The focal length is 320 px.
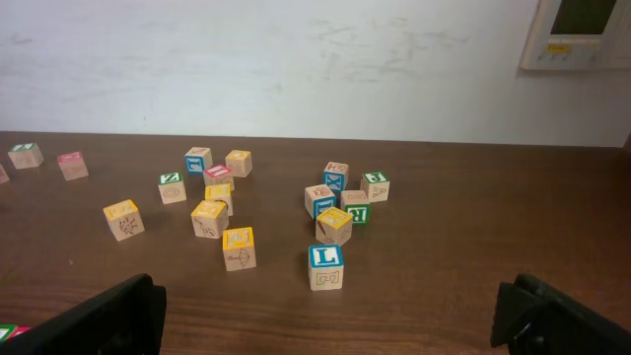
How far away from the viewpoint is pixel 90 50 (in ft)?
1.886

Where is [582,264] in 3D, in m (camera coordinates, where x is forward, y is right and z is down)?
(0.341, 0.290, 0.095)

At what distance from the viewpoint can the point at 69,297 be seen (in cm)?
29.9

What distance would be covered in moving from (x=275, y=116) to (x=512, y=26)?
0.438 m

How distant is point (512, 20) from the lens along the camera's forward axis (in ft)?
1.722

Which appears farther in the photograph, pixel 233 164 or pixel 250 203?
pixel 233 164

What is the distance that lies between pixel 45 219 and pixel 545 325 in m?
0.514

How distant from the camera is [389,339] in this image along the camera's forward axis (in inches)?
10.41

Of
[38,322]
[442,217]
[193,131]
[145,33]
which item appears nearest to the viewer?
[38,322]

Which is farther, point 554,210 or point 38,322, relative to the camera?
point 554,210

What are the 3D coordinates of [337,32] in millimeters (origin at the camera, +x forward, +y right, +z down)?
(547, 43, -247)

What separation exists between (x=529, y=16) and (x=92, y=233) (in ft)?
2.355

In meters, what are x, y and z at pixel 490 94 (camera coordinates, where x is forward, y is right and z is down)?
(0.587, 0.328, -0.152)

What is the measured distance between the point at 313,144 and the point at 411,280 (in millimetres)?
355

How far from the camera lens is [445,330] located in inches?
10.70

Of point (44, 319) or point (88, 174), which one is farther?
point (88, 174)

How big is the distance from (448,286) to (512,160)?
1.195 ft

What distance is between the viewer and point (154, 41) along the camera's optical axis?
56.3 cm

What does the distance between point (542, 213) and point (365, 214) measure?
24.5 centimetres

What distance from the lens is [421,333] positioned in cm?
26.9

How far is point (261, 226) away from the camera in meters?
0.398

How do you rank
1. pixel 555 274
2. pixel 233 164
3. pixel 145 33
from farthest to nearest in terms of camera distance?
1. pixel 145 33
2. pixel 233 164
3. pixel 555 274

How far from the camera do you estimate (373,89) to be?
1.945 ft
